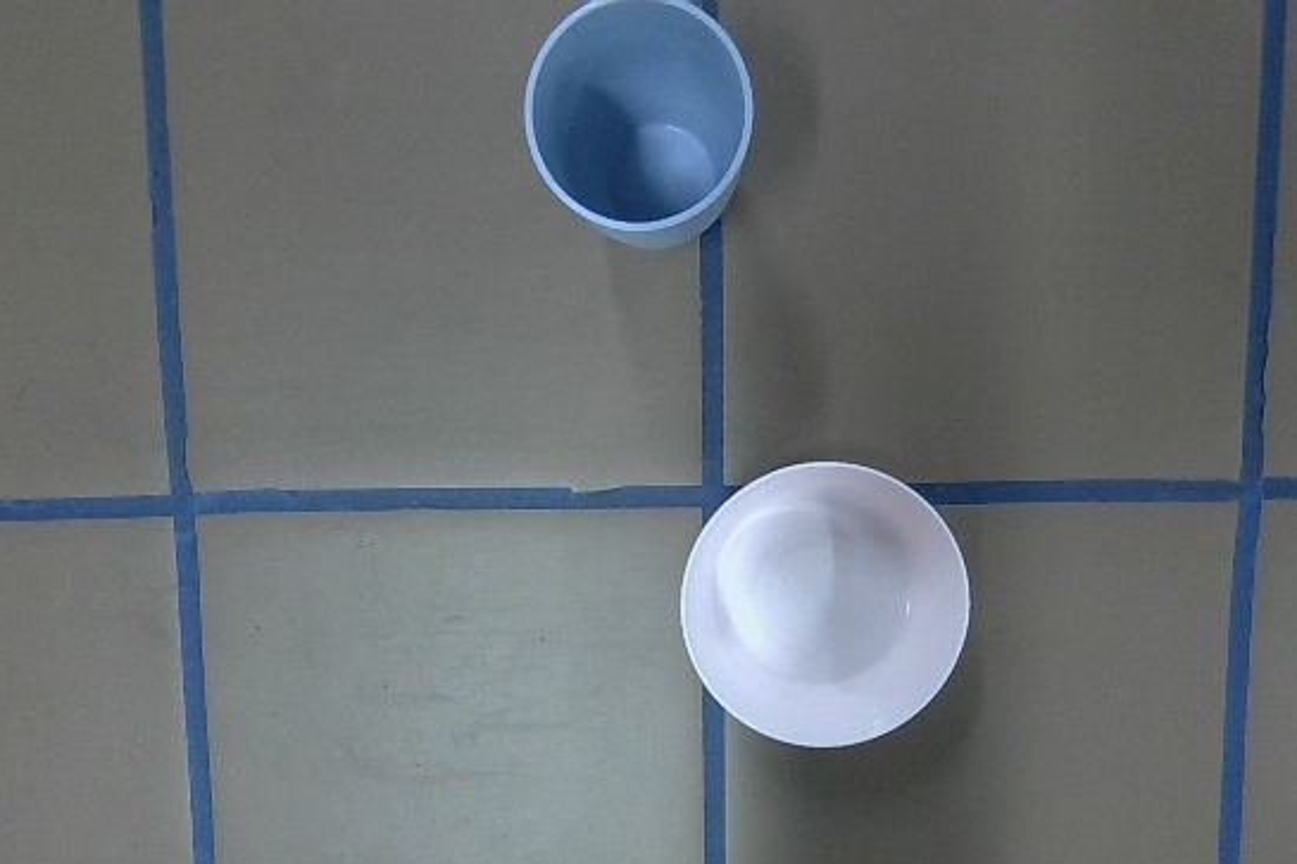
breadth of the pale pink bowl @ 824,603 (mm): 120
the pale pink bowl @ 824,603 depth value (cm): 49.3
